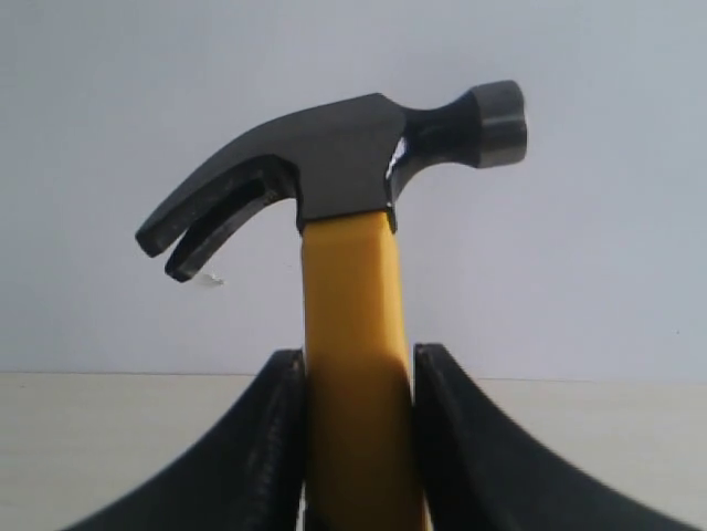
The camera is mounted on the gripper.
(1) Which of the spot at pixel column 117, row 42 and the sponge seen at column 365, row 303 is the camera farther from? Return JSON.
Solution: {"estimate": null}
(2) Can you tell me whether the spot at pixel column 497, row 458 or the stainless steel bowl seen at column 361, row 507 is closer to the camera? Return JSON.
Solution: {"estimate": null}
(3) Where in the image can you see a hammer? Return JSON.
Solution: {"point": [345, 288]}
